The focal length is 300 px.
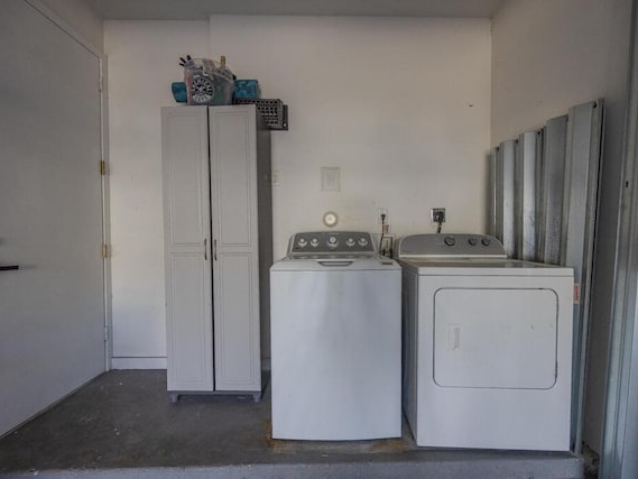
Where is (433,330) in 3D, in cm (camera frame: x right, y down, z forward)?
(54, 43, 141)

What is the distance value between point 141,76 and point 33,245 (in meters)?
1.48

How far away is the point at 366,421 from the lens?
149cm

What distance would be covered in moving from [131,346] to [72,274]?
0.73m

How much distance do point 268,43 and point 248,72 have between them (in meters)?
0.27

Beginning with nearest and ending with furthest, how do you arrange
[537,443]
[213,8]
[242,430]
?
[537,443]
[242,430]
[213,8]

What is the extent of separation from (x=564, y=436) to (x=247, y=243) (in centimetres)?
192

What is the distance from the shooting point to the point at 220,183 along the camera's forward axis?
1926mm

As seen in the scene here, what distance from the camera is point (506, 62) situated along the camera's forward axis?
2.11 meters

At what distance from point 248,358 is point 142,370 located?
3.67 feet

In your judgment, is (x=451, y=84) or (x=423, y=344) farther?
(x=451, y=84)

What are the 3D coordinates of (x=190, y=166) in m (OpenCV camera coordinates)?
(-0.81, -0.46, 1.93)

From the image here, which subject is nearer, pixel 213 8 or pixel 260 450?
pixel 260 450

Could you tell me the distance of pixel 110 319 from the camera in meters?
2.44

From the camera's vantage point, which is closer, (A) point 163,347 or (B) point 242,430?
(B) point 242,430

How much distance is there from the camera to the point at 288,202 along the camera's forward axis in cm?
238

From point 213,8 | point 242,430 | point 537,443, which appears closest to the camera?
point 537,443

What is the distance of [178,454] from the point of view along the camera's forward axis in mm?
1487

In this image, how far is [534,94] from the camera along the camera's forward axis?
1813 mm

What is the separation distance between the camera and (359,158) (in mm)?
2367

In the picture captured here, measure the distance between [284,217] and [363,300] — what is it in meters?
1.15

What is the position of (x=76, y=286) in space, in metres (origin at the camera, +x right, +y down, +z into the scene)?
(-1.67, 0.32, 2.15)

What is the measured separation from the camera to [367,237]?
7.00ft
